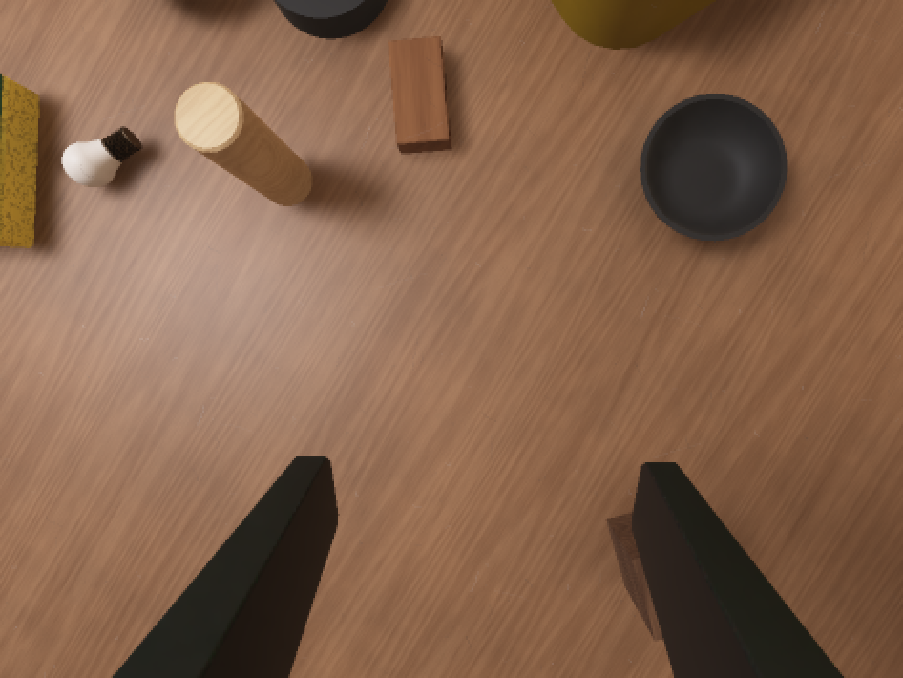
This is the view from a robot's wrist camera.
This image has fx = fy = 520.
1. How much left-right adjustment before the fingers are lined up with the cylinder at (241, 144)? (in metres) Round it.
0.11 metres to the left
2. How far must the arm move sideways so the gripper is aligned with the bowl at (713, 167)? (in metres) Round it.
0.13 metres to the right
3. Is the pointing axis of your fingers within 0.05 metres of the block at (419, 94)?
no
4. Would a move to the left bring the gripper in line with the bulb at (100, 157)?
yes
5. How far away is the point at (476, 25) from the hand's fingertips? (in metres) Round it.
0.29 metres
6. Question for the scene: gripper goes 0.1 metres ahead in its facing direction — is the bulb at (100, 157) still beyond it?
yes
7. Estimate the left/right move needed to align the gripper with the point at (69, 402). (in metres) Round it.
0.25 metres to the left
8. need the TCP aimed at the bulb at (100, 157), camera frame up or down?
up
